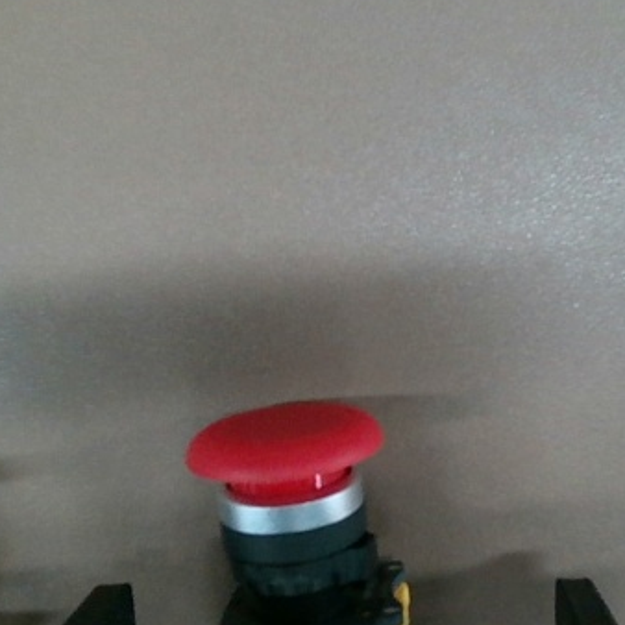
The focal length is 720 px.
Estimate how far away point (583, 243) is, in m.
0.160
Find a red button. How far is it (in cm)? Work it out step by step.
Position in the image: (287, 452)
Opposite edges: (189, 447), (381, 447)
Size in pixels = 381 - 189 = 192 px
Real size ≈ 4.0 cm
Depth = focal length × real size / size in pixels = 720 × 4.0 / 192 = 15.0 cm
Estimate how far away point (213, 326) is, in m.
0.163
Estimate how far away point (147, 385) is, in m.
0.165
